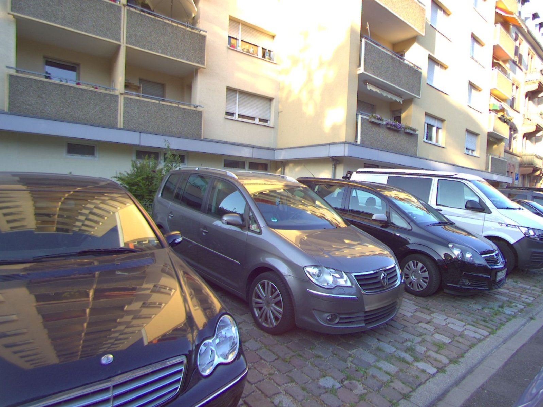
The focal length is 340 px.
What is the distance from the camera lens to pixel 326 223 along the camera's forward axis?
13.6 feet

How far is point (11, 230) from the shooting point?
3195mm

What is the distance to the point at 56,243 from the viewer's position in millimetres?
2336

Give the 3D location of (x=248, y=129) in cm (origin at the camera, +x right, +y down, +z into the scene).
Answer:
(-98, -306, 1444)

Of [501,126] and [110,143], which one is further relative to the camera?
[501,126]

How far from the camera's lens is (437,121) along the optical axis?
1728 centimetres

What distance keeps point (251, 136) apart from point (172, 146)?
386 cm

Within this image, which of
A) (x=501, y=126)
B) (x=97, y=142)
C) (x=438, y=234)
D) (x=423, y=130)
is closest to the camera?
(x=438, y=234)

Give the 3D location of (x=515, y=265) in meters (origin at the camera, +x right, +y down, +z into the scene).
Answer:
(5.24, 1.27, 7.05)

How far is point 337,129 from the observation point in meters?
12.6

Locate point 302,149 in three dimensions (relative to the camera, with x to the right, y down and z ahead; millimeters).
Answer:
(1216, -2053, 13152)

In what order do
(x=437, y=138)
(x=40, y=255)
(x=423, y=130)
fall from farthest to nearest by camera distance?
(x=437, y=138) → (x=423, y=130) → (x=40, y=255)

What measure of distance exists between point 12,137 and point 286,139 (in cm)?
955

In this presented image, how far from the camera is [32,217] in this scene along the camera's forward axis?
3892 millimetres

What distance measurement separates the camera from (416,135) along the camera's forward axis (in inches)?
590

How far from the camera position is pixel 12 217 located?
379 cm

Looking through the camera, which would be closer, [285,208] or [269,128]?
[285,208]

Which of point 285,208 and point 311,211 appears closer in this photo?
point 311,211

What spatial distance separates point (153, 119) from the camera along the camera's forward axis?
11807 millimetres

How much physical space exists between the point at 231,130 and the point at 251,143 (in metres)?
1.08

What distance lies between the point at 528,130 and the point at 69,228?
33751 mm

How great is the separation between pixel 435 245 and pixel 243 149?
9.79 meters

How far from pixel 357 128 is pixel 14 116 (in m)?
10.8
